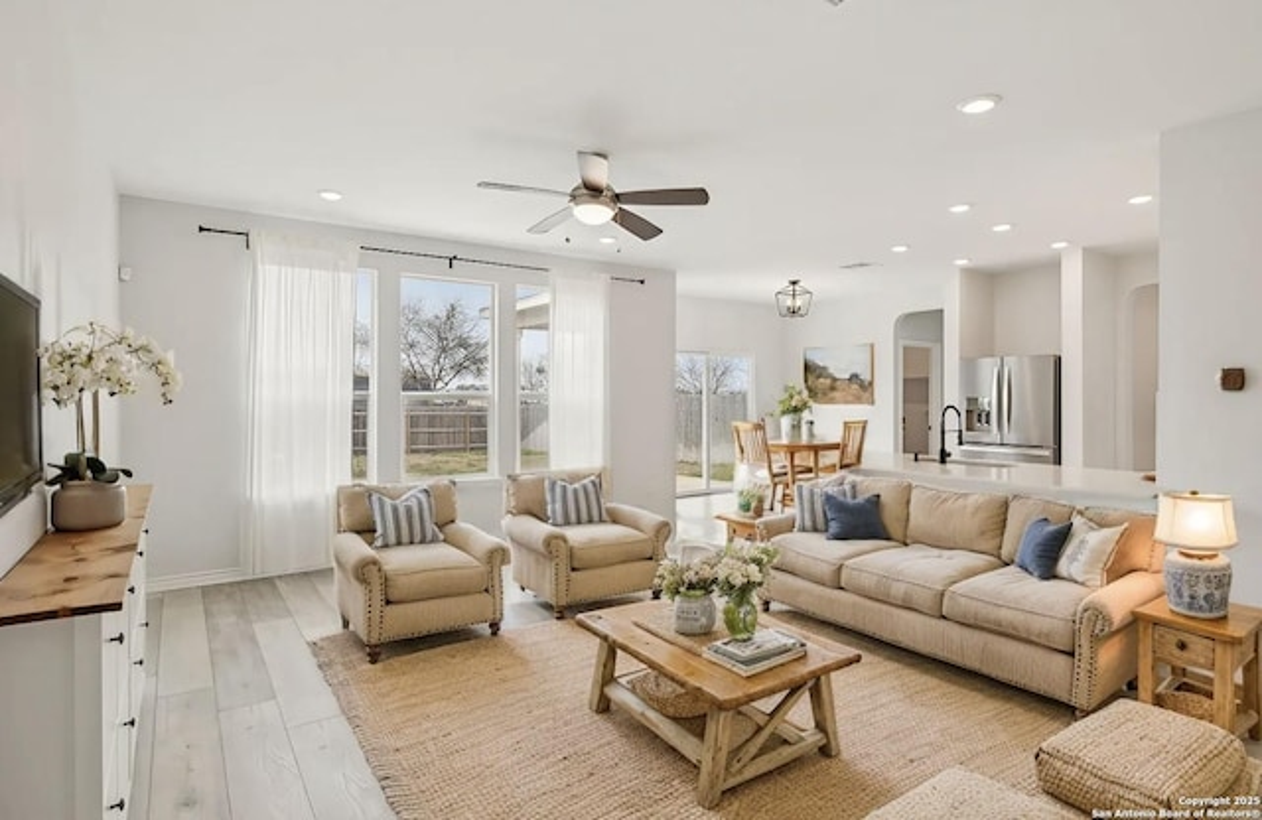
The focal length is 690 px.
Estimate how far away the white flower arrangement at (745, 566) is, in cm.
270.7
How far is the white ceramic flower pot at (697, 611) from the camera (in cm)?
285.7
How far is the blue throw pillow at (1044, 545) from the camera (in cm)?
344.0
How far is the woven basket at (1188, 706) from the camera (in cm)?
286.2
